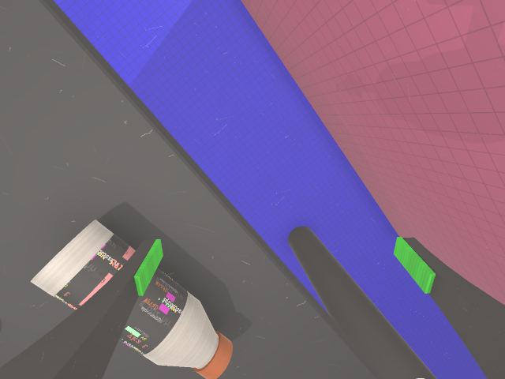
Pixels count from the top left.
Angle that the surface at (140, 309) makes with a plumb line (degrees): 61°
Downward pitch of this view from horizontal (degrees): 73°
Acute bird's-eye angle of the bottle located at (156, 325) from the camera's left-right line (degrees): 47°
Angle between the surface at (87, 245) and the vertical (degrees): 35°
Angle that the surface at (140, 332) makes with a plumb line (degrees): 87°
